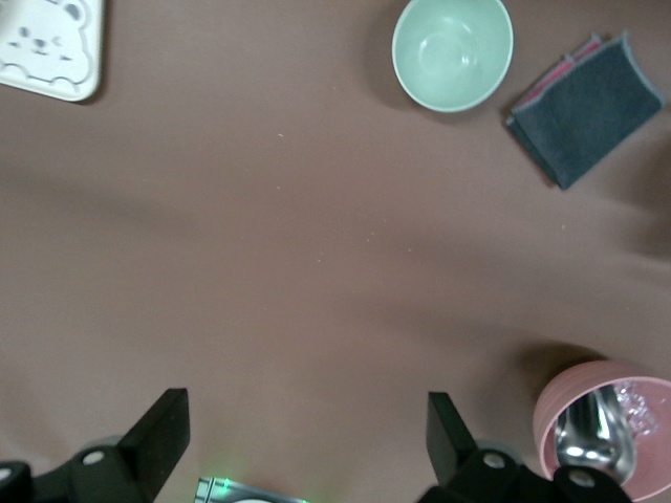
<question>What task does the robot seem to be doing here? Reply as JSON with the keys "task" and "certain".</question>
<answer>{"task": "possibly handling or tidying household items on a table", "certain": false}</answer>
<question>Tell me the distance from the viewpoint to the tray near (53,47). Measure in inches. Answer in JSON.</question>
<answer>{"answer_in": 18.1}</answer>
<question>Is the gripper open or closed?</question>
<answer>Open, with its fingers apart</answer>
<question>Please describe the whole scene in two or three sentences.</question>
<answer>The camera looks down on a plain brownish surface with several household items spread around its edges. A light green bowl and a folded dark cloth are near the top, a white item with a bear drawing is in the top left corner, and a pink container holding a shiny metal utensil is at the lower right. Two black gripper fingers reach in from the bottom, with part of a greenish clear object between them.</answer>
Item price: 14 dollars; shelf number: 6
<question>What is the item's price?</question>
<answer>The item's price is 14 dollars.</answer>
